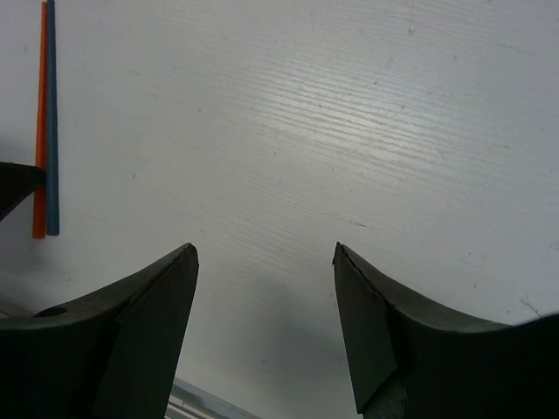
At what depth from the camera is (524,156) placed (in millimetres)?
205

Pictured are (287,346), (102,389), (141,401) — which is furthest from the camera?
(287,346)

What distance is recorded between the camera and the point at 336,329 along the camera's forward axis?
0.763 ft

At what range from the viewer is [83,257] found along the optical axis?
27.3 centimetres

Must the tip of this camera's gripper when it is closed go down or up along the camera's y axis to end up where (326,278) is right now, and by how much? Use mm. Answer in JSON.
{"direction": "down", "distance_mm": 26}

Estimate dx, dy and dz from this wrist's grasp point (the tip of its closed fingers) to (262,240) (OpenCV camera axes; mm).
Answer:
(-6, 2, 92)

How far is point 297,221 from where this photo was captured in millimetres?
235

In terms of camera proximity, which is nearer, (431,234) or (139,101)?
(431,234)

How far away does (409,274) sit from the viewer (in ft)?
0.726

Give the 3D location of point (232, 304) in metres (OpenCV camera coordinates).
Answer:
(-0.034, 0.065, 0.248)

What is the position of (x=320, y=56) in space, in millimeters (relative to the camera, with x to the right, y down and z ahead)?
(27, -106, 228)

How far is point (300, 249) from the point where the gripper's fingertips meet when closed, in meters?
0.089

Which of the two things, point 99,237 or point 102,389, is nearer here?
point 102,389

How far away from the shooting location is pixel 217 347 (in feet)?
0.825

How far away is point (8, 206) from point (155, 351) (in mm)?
223

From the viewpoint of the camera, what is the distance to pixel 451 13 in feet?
0.690

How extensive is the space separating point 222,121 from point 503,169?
0.609 feet

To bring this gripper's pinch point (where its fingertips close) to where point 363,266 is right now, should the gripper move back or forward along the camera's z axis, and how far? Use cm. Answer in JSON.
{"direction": "back", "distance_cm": 3.4}

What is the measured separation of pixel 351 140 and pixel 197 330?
0.577 ft

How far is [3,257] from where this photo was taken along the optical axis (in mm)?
289

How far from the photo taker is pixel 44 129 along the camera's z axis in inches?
10.82

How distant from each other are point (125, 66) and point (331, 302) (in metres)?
0.232

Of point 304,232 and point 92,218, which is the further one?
point 92,218

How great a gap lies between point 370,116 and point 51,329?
8.27 inches

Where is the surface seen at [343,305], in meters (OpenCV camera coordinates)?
(0.024, 0.035, 0.131)

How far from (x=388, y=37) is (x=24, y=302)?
349mm

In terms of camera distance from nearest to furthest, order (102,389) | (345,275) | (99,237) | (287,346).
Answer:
(102,389) < (345,275) < (287,346) < (99,237)
